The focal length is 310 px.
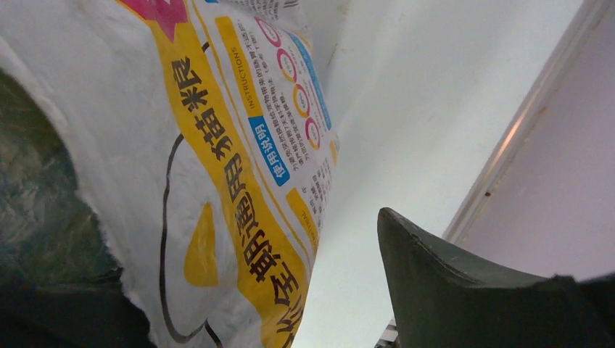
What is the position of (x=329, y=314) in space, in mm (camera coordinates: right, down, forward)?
(27, 198, 441)

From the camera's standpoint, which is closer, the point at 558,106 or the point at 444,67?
the point at 444,67

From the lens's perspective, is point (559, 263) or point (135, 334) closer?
point (135, 334)

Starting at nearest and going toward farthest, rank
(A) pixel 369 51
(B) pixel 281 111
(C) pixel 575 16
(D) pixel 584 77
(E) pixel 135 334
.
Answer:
(E) pixel 135 334
(B) pixel 281 111
(A) pixel 369 51
(C) pixel 575 16
(D) pixel 584 77

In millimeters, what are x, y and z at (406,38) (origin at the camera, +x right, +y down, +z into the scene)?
(104, -146, 334)

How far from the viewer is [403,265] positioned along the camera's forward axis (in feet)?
0.35

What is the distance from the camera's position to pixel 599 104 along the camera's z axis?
1.251ft

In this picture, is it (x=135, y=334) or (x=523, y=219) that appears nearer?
(x=135, y=334)

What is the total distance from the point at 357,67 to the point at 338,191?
0.474 ft

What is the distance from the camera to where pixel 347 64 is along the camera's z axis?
0.33m

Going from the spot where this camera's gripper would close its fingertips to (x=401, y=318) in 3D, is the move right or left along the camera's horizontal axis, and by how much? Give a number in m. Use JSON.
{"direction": "right", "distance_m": 0.033}

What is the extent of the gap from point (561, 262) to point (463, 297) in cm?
40.7

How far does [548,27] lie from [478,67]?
9.5 centimetres

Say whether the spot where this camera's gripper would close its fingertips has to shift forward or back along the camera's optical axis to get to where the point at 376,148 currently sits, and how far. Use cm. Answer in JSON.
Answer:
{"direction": "forward", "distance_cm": 22.1}

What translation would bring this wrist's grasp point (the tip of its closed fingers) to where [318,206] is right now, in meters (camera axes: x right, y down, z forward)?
(0.005, 0.001, 0.036)

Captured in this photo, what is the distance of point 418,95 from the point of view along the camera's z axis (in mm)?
358

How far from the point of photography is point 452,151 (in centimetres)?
39.1

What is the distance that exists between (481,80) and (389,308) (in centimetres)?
33.4

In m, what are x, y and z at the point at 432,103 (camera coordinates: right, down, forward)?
(0.143, -0.084, 0.365)

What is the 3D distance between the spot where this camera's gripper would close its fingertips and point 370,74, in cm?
23.8

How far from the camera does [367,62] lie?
0.34 meters

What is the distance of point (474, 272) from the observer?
0.07 metres

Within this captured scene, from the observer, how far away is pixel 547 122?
42.7cm

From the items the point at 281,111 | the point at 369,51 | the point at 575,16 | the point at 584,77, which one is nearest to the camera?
the point at 281,111

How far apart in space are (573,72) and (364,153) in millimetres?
303

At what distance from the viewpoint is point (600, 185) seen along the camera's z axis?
0.35 metres

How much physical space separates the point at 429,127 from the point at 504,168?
6.34 inches
